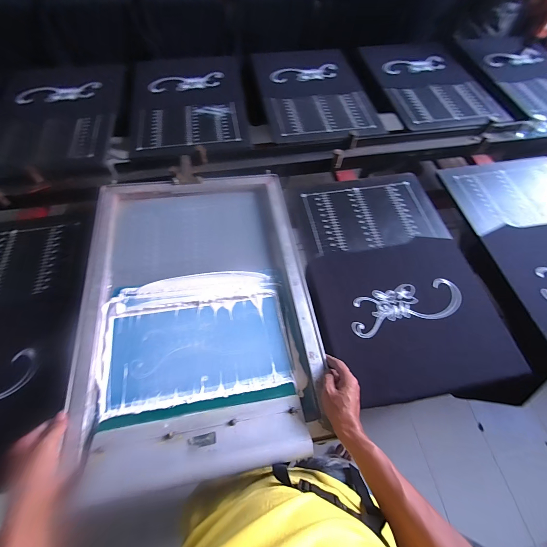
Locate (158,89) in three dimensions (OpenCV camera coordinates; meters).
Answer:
(-0.422, -0.673, 0.982)

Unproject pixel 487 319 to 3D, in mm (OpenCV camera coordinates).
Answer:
(474, 101, 594)

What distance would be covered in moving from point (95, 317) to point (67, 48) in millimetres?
1586

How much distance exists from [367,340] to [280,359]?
197 mm

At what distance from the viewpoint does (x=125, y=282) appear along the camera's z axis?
0.603 m

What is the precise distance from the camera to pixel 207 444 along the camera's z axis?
432 mm

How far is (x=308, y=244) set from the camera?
0.707 m

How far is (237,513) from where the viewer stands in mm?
318

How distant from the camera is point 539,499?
1036 millimetres

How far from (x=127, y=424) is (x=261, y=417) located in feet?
0.742

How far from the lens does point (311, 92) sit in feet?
3.309

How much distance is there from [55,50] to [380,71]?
1558mm

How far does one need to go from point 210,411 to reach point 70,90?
1199 millimetres

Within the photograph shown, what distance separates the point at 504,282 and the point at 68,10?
211.9cm

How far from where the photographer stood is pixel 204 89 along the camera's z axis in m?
1.017

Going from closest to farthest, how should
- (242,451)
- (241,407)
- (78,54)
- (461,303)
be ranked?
(242,451), (241,407), (461,303), (78,54)

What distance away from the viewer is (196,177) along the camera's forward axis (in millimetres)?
726

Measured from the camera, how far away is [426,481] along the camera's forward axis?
3.819 feet

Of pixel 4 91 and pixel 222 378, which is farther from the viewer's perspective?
pixel 4 91

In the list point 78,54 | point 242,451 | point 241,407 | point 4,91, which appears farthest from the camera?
point 78,54

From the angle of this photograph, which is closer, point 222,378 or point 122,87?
point 222,378

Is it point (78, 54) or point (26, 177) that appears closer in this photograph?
point (26, 177)

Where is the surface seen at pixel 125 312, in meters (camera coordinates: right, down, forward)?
(-0.310, 0.082, 0.562)
